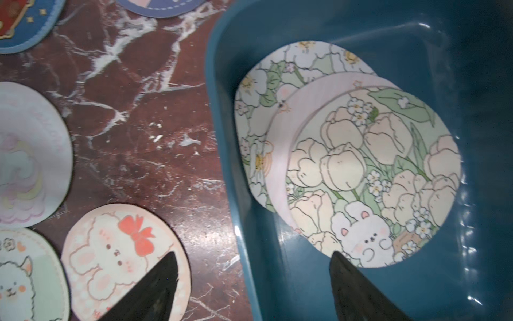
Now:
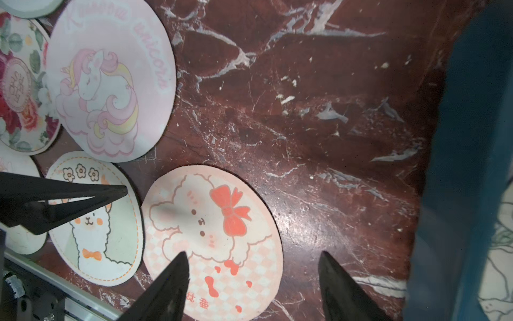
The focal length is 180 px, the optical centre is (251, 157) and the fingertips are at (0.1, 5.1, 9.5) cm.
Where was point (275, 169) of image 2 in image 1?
[163, 191]
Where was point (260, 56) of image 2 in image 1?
[131, 112]
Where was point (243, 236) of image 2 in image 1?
[152, 253]
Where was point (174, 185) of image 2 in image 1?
[86, 229]
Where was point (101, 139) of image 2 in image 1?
[12, 209]
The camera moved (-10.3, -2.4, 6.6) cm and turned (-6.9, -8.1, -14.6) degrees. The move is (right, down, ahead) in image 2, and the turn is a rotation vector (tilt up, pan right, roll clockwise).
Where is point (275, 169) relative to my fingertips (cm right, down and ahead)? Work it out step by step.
Same point in image 1: (163, 191)
Lens distortion: small
Without the rotation = (163, 191) rotated by (6.9, 8.1, 14.6) degrees = (190, 149)
Disparity in x = 190 - 275 = -85 px
Pixels from centre = 190 - 251 = -61 px
Depth = (focal length * move right - pixels from centre * move ahead) / disparity = (180 * (-10.3) - (-61) * 6.6) / (-85) = (-1854 - (-402.6)) / (-85) = -1451.4 / (-85) = 17.1 cm
Right of the camera = (x - centre x) * depth / focal length = (275 - 251) * 17.1 / 180 = 2.3 cm
Down from the camera = (y - centre y) * depth / focal length = (169 - 157) * 17.1 / 180 = 1.1 cm
Offset = (right, down, depth) - fingertips = (2.3, 1.1, 17.1) - (0.1, 5.1, 9.5) = (2.2, -4.0, 7.6) cm
Would the fingertips close on that exact spot? no
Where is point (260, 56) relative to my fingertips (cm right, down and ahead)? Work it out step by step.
Same point in image 1: (131, 112)
Lens distortion: small
Without the rotation = (131, 112) rotated by (6.9, 8.1, 14.6) degrees = (177, 67)
Disparity in x = 177 - 260 = -83 px
Pixels from centre = 177 - 251 = -74 px
Depth = (focal length * move right - pixels from centre * move ahead) / disparity = (180 * (-10.3) - (-74) * 6.6) / (-83) = (-1854 - (-488.4)) / (-83) = -1365.6 / (-83) = 16.5 cm
Right of the camera ~ 0.8 cm
Down from the camera ~ -8.7 cm
Offset = (right, down, depth) - fingertips = (0.8, -8.7, 16.5) - (0.1, 5.1, 9.5) = (0.7, -13.8, 7.0) cm
Would the fingertips close on that exact spot? no
